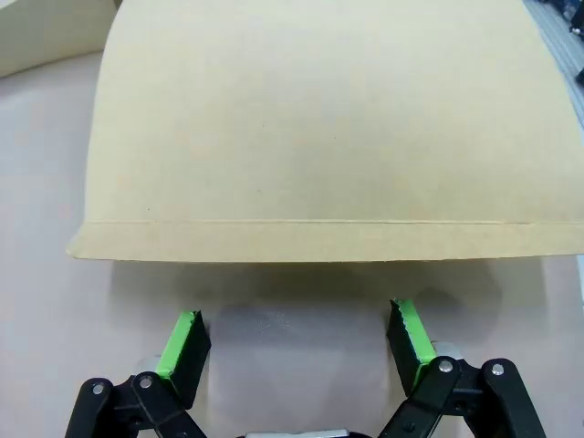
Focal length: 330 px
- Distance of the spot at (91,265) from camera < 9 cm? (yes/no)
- no
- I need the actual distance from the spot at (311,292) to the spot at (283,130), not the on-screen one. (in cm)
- The direct distance between the spot at (311,292) and the spot at (283,130) works out to 8 cm.
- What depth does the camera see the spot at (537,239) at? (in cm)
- The distance between the lens and the spot at (537,239) is 11 cm.
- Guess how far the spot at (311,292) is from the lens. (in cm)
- The distance between the lens and the spot at (311,292) is 15 cm.
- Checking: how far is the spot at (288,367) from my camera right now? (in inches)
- The distance between the lens and the spot at (288,367) is 6 in.
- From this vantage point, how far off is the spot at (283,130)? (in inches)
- The spot at (283,130) lies at roughly 5 in from the camera.
